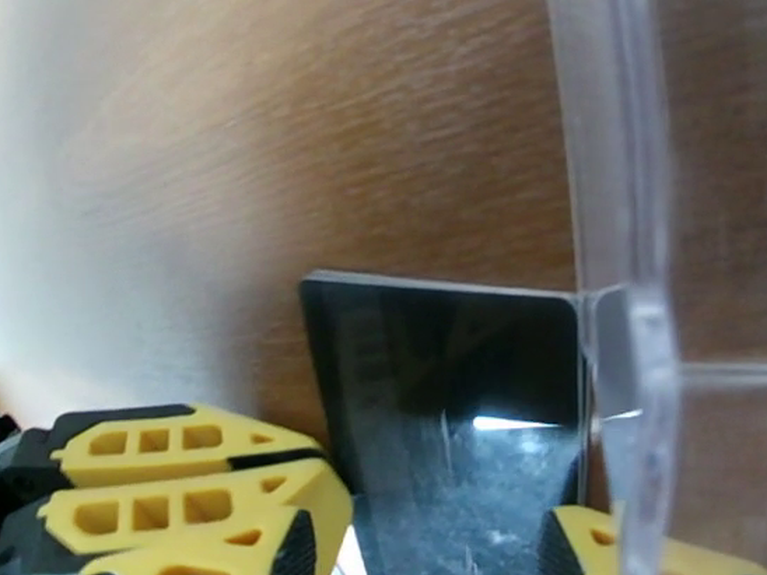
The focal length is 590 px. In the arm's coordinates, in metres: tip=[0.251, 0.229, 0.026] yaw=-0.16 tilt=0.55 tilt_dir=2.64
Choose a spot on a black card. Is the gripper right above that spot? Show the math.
Black card: pixel (452, 386)
Going straight down, the gripper lands at: (483, 484)
Error right in the image ≈ -0.006 m
Error up in the image ≈ 0.020 m
Image right, in the arm's axes = (cos(yaw), sin(yaw)) = (cos(-0.16), sin(-0.16)) = (0.987, -0.159)
Image up, in the arm's axes = (-sin(yaw), cos(yaw)) = (0.159, 0.987)
Move = error right × image right + error up × image up = -0.006 × (0.987, -0.159) + 0.020 × (0.159, 0.987) = (-0.003, 0.021) m
Goal = tip + move = (0.251, 0.229) + (-0.003, 0.021) = (0.248, 0.250) m
Distance to move = √((-0.003)² + 0.021²) = 0.021 m
Lined up (within 0.02 m)? 0.021 ≥ 0.02, so no
